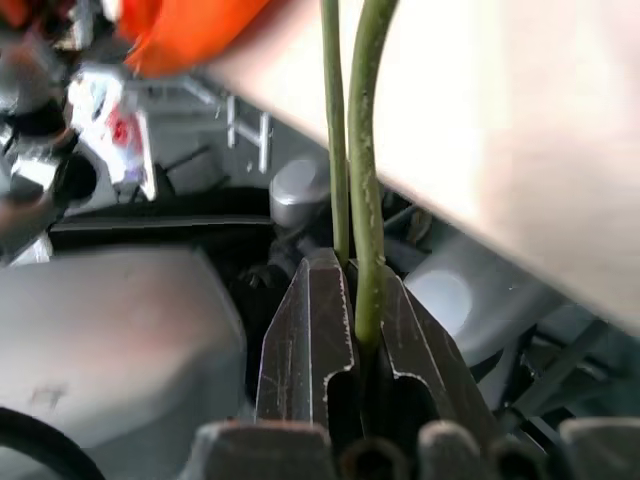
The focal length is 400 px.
From where the picture was taken, the spot at 391,407 is about 6.1 centimetres away.
Weighing the spot at 432,273 against the spot at 587,448 for camera distance, the nearer is the spot at 587,448.
The camera's distance to the spot at 84,424 comes out to 23.7 centimetres.
From the viewpoint of this photo, the spot at 281,231 is 50.3 centimetres away.
The depth of the spot at 514,24 is 11.0 centimetres.
As the crow flies, the spot at 391,407 to the spot at 514,226 is 8.3 centimetres.
Going straight from the spot at 514,24 to the spot at 587,448 covers 11.0 centimetres.
As the crow flies, the spot at 84,424 to the spot at 281,231 is 30.9 centimetres.
